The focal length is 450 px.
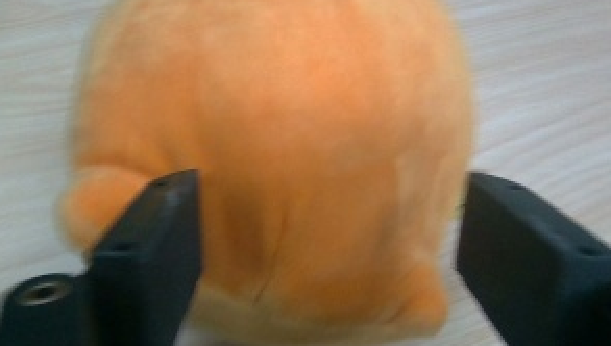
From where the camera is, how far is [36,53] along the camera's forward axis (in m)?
0.244

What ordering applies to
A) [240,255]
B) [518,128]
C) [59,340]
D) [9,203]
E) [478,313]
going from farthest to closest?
[518,128]
[9,203]
[478,313]
[240,255]
[59,340]

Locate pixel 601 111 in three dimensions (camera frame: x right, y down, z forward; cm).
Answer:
(14.6, -3.0, 22.9)

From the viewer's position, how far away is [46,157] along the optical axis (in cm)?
21.1

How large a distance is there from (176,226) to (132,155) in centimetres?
4.7

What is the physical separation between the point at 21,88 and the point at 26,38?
0.121 ft

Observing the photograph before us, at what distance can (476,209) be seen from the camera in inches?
3.89

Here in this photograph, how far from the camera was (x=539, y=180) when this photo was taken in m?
0.209

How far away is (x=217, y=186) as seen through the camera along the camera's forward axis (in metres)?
0.117

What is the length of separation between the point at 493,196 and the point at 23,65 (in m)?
0.248

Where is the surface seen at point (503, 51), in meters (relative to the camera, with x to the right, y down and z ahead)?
(0.106, -0.065, 0.248)

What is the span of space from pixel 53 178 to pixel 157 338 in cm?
16.4

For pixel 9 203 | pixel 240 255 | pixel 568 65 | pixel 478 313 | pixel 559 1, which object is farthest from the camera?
pixel 559 1

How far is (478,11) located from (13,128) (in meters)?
0.256

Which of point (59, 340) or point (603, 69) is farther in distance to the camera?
point (603, 69)

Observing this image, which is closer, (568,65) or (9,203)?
(9,203)

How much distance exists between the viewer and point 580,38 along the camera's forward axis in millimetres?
253

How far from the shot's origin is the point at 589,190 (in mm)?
207

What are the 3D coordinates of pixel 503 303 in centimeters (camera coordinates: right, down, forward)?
(3.8, 2.5, 8.8)

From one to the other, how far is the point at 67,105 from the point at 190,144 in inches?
5.66

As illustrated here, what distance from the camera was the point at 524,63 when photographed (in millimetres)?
244

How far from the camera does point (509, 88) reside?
0.235m

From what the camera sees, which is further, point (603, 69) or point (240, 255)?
point (603, 69)
